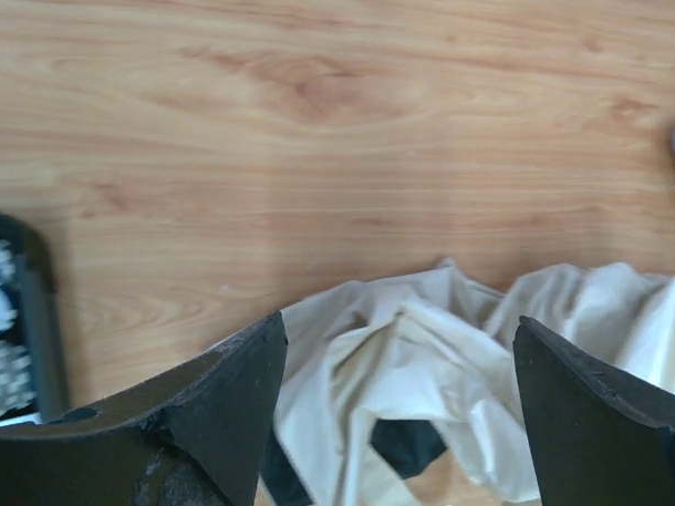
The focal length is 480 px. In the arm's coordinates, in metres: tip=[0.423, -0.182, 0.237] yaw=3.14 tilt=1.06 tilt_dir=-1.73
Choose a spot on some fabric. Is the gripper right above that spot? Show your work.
Fabric: pixel (401, 340)
Where the gripper would land: (332, 332)
Offset right in the image ≈ 0.042 m
Offset up in the image ≈ -0.005 m
Image right, in the arm's axes = (cos(yaw), sin(yaw)) = (cos(3.14), sin(3.14)) = (-1.000, 0.002)
Image up, in the arm's axes = (-sin(yaw), cos(yaw)) = (-0.002, -1.000)
Move = offset right * image right + offset up * image up = 0.042 * (-1.000, 0.002) + (-0.005) * (-0.002, -1.000) = (-0.042, 0.005) m
New position = tip + move = (0.423, -0.182) + (-0.042, 0.005) = (0.381, -0.177) m
Distance to move = sqrt((-0.042)^2 + 0.005^2) = 0.042 m
Lined up (within 0.02 m)? 0.042 >= 0.02, so no
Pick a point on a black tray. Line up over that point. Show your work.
Black tray: pixel (35, 331)
Where the gripper would land: (332, 332)
Offset right in the image ≈ -0.170 m
Offset up in the image ≈ -0.002 m
Image right, in the arm's axes = (cos(yaw), sin(yaw)) = (cos(3.14), sin(3.14)) = (-1.000, 0.002)
Image up, in the arm's axes = (-sin(yaw), cos(yaw)) = (-0.002, -1.000)
Move = offset right * image right + offset up * image up = -0.170 * (-1.000, 0.002) + (-0.002) * (-0.002, -1.000) = (0.170, 0.002) m
New position = tip + move = (0.423, -0.182) + (0.170, 0.002) = (0.593, -0.180) m
Distance to move = sqrt(0.170^2 + 0.002^2) = 0.170 m
Lined up already (within 0.02 m)? 0.170 >= 0.02, so no
